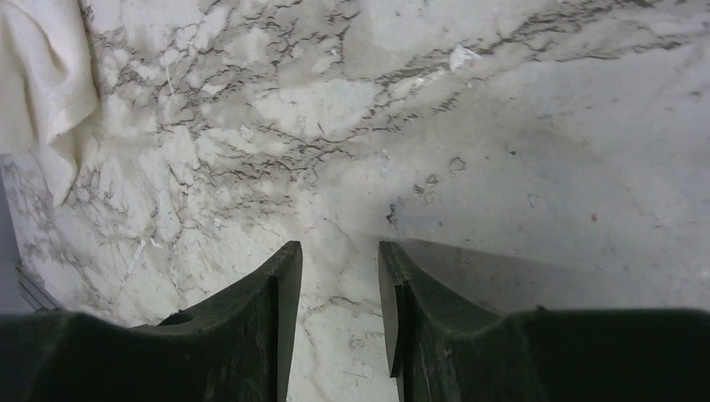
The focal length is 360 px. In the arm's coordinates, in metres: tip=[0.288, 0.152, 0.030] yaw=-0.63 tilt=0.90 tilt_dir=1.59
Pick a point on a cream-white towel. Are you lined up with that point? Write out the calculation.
Cream-white towel: at (48, 91)
Spot straight below the gripper: (368, 236)
Offset right in the picture: about -0.281 m
Offset up in the picture: about 0.077 m
Picture right, in the arm's axes = (cos(yaw), sin(yaw)) = (cos(-0.63), sin(-0.63)) = (0.808, -0.589)
Picture up, in the arm's axes = (-sin(yaw), cos(yaw)) = (0.589, 0.808)
Move = offset right * picture right + offset up * picture up = -0.281 * (0.808, -0.589) + 0.077 * (0.589, 0.808) = (-0.182, 0.228) m
New position = tip + move = (0.288, 0.152) + (-0.182, 0.228) = (0.106, 0.380) m
Distance to move = sqrt((-0.182)^2 + 0.228^2) = 0.292 m
Lined up (within 0.02 m)? 0.292 >= 0.02, so no
